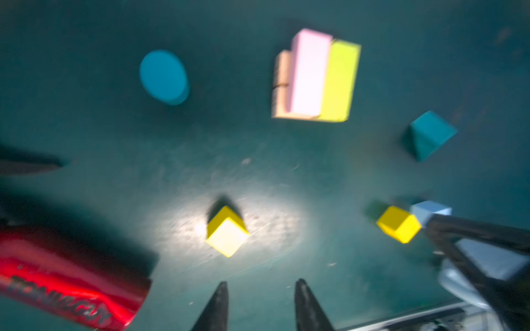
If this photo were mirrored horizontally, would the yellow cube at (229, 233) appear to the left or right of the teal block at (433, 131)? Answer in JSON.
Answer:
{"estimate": "right"}
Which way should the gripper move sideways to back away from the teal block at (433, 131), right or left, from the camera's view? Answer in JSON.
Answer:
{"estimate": "left"}
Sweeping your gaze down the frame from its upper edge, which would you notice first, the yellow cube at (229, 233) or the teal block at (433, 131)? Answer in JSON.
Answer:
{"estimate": "the teal block"}
